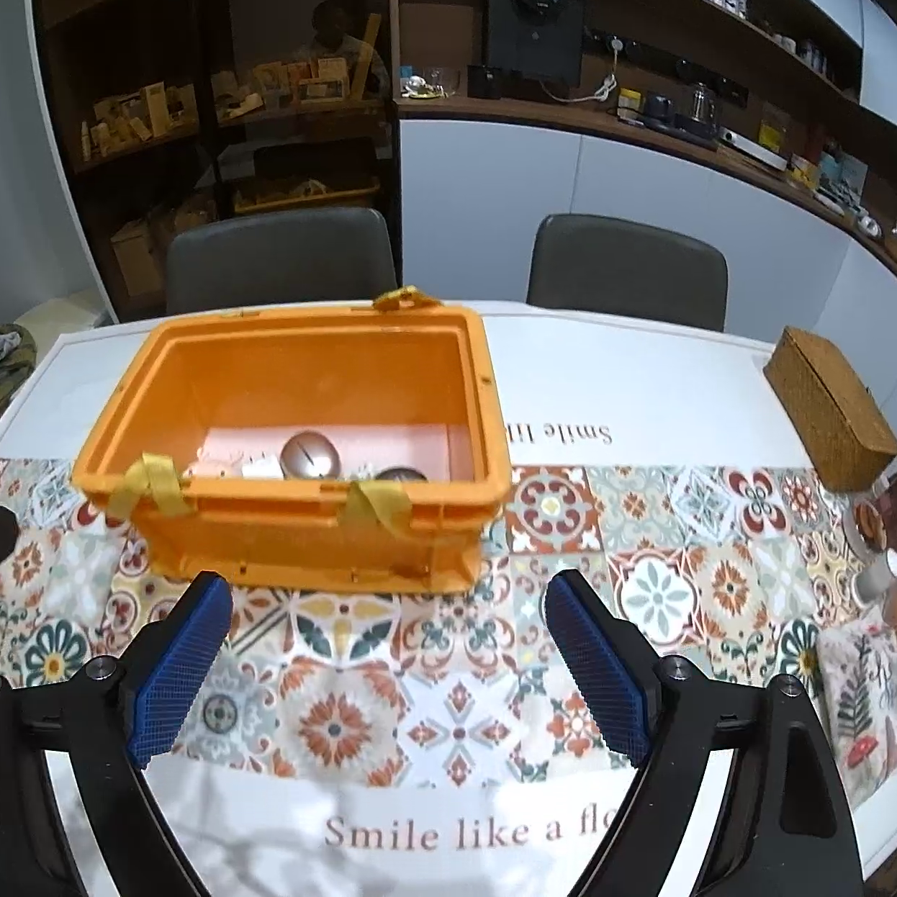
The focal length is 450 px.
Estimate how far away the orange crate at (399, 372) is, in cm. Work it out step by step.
Real size ≈ 23.3 cm
Edge pixels: (290, 587), (293, 308)
Size in the image = sqrt((293 - 290)^2 + (587 - 308)^2) = 279 px
Distance = focal length * real size / size in the image = 450 * 23.3 / 279 = 37.6 cm
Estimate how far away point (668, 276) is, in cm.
57.3
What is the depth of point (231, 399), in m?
0.42
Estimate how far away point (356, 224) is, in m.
0.61
